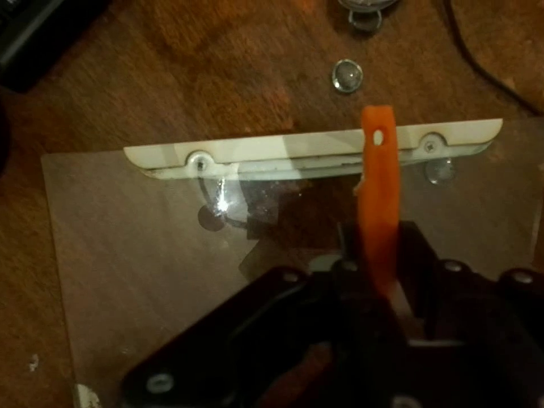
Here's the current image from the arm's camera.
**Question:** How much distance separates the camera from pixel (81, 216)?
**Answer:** 8.9 in

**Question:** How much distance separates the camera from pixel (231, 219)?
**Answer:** 9.9 in

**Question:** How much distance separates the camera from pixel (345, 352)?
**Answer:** 3.7 in

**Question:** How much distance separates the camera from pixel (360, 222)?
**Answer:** 6.1 in

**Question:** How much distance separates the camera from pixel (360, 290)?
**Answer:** 4.3 in

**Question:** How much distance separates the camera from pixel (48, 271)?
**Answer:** 10.1 in

